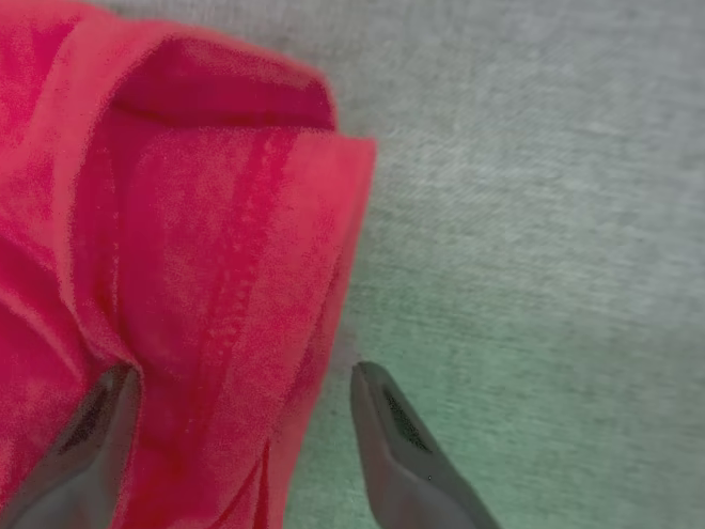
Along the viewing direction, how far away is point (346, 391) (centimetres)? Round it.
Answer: 11 centimetres
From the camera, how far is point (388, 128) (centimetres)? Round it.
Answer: 11 centimetres
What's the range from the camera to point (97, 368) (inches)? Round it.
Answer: 4 inches
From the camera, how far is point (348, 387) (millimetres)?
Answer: 110 millimetres
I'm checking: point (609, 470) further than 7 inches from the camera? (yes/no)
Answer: No
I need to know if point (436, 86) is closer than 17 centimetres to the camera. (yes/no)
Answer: Yes
